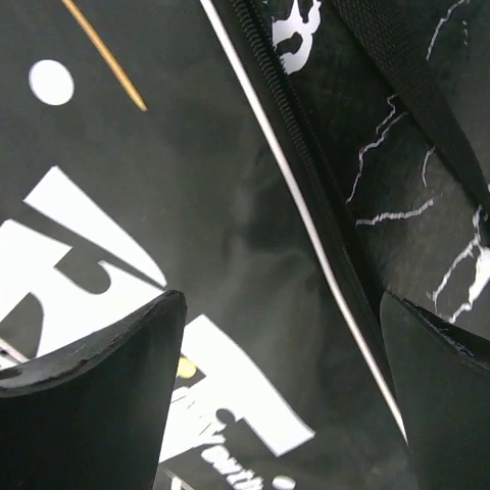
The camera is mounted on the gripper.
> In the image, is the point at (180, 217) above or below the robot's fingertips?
The point at (180, 217) appears above the robot's fingertips in the image.
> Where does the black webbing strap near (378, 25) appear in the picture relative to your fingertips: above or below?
In the picture, the black webbing strap near (378, 25) is above the fingertips.
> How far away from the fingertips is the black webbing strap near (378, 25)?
It's 10.2 centimeters.
